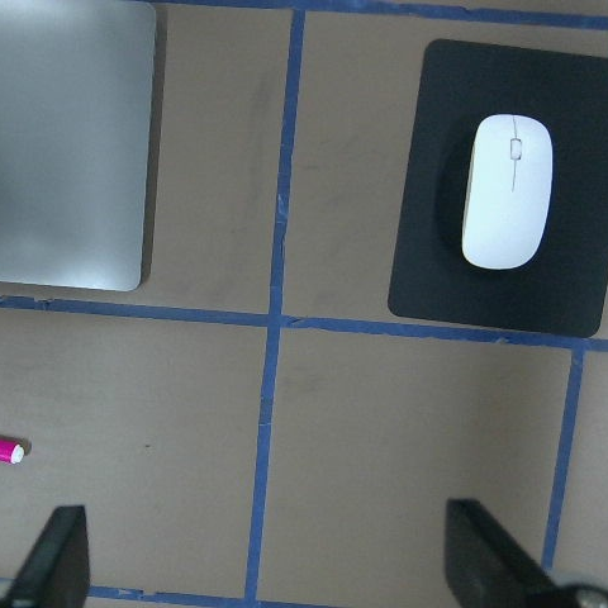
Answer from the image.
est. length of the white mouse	111 mm
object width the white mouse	60 mm
